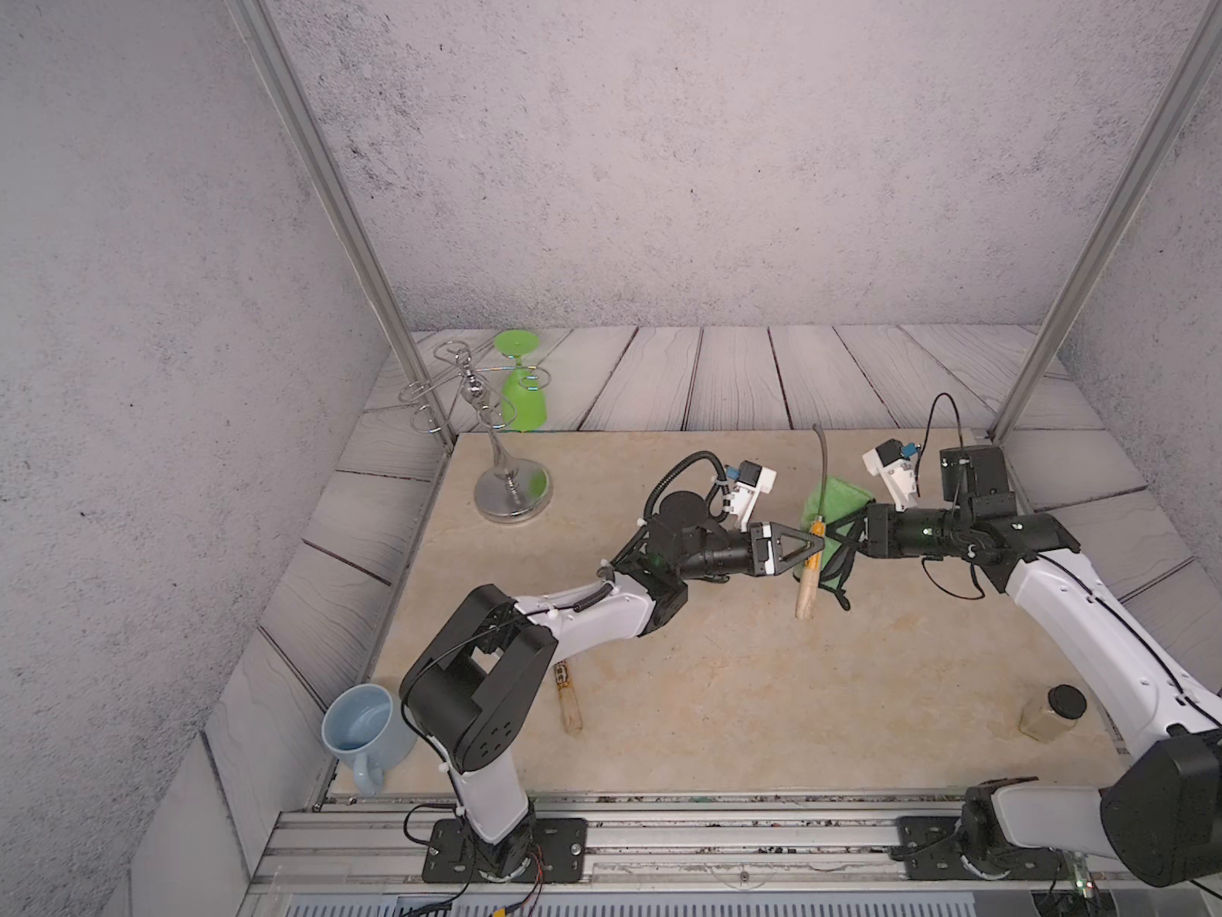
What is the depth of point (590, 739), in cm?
84.6
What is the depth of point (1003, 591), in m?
0.571
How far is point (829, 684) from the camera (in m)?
0.894
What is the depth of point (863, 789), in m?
0.806
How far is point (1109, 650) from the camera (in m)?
0.471
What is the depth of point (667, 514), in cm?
66.8
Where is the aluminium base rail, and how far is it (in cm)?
(806, 842), 75.9 cm
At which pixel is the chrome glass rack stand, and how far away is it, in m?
(517, 492), 1.135 m
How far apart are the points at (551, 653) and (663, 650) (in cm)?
46.8
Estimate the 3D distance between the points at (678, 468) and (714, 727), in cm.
43.2
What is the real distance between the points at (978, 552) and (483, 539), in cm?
83.5
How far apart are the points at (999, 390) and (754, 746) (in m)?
0.861
